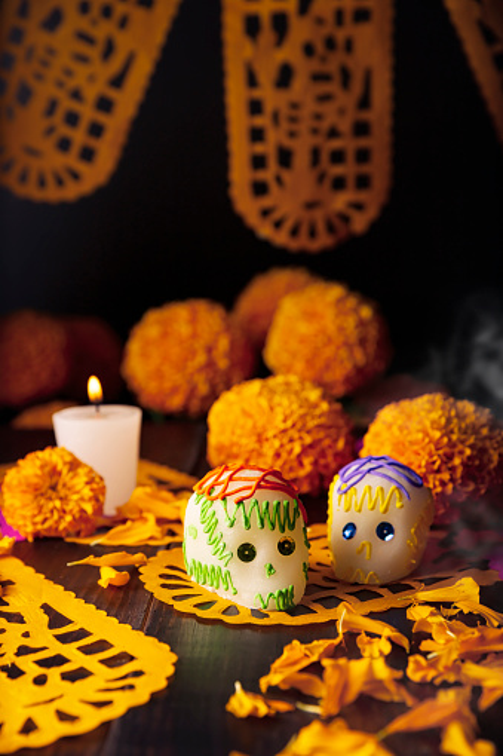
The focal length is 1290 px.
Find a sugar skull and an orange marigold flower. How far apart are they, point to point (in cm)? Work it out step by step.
Sugar skull: at (247, 536), depth ≈ 53.7 cm
Orange marigold flower: at (281, 431), depth ≈ 67.6 cm
Offset in the image plane ≈ 4.2 cm
Depth offset = 67.6 - 53.7 = 13.9 cm
Straight-line distance = √(offset in the image plane² + depth offset²) = √(4.2² + 13.9²) = 14.5 cm
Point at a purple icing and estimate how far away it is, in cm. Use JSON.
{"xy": [380, 471], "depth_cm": 56.8}
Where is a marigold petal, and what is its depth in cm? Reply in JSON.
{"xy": [297, 660], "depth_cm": 49.6}
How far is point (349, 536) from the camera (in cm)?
56.3
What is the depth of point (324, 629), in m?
0.527
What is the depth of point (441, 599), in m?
0.549
